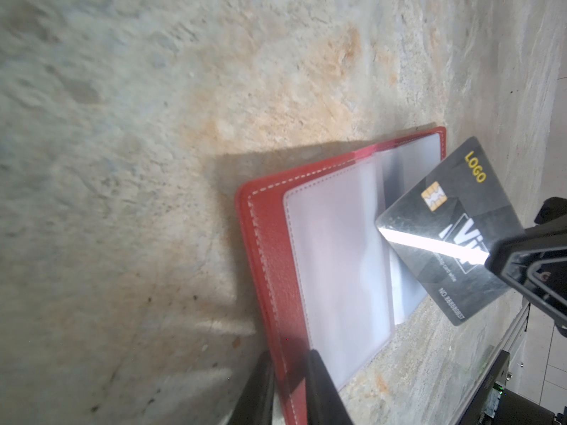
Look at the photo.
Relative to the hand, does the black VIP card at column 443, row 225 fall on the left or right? right
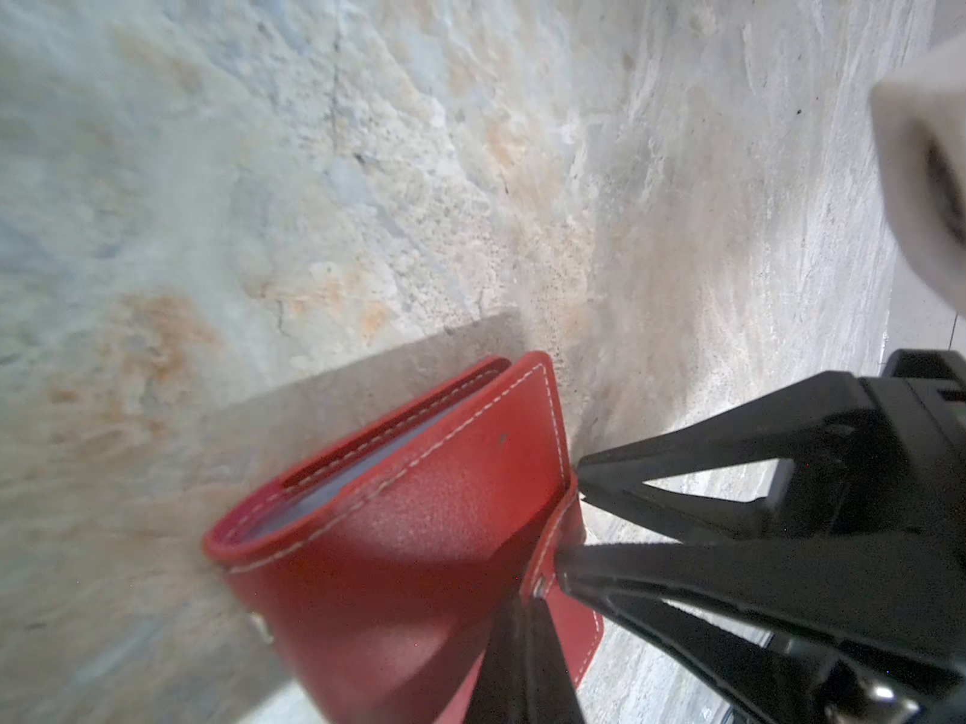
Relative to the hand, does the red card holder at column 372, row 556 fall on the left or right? left
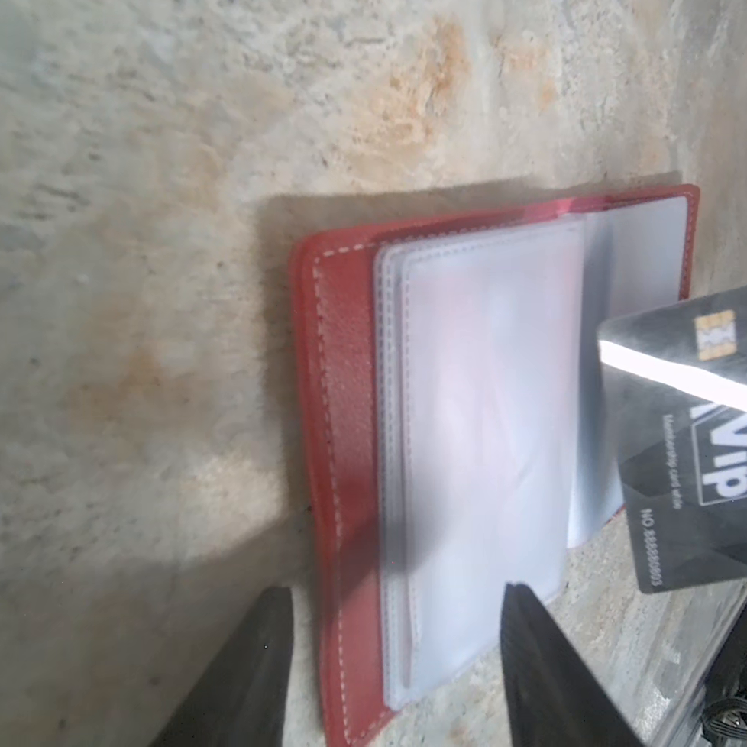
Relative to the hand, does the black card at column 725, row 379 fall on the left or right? right
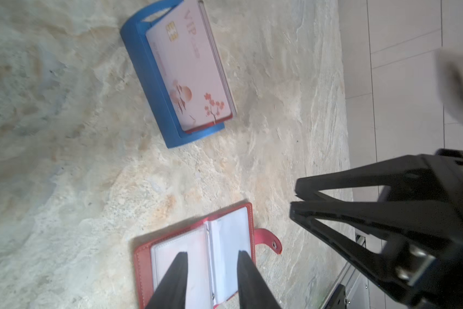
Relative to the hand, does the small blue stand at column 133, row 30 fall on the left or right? left
